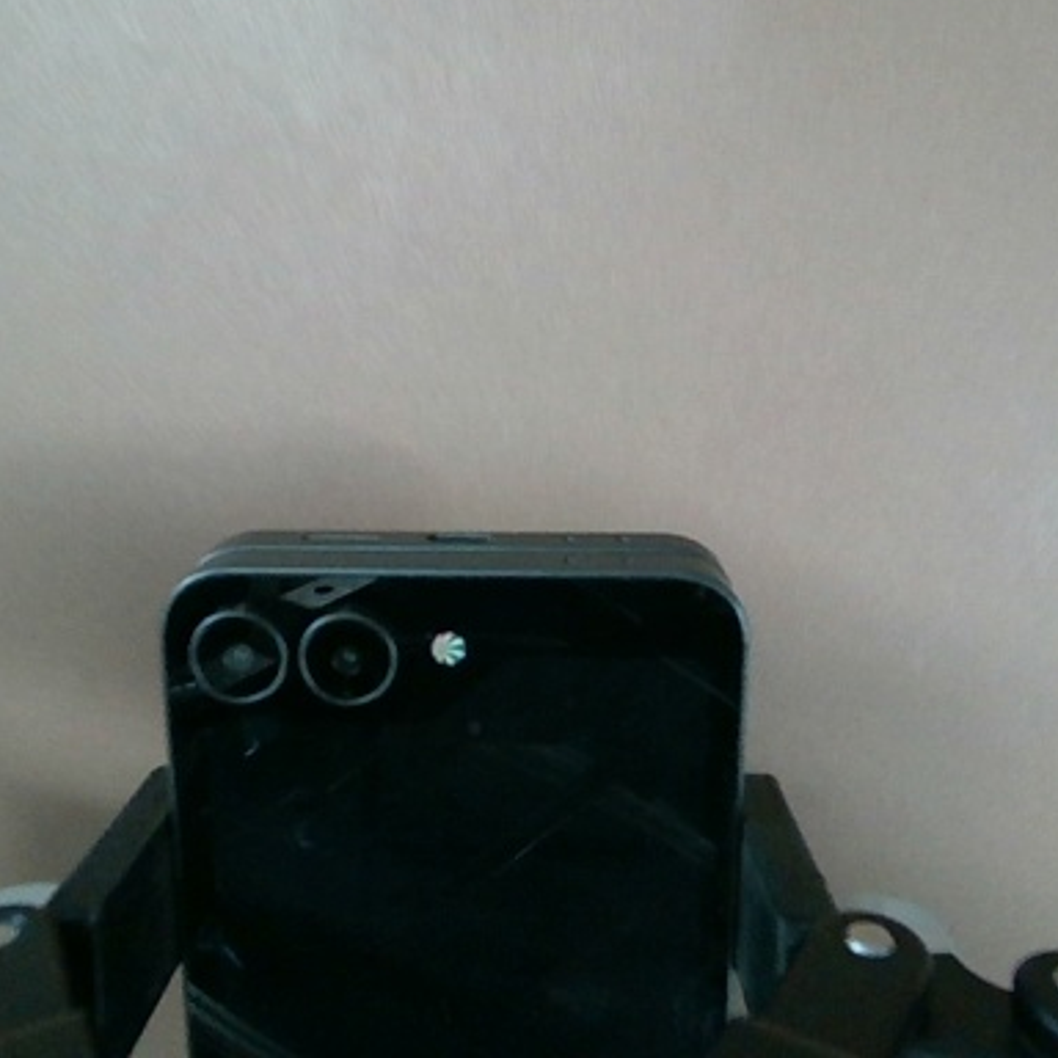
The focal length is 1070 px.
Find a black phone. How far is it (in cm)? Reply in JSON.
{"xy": [458, 748], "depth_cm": 13.9}
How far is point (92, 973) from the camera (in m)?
0.12
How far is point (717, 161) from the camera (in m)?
0.19
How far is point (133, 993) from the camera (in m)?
0.13
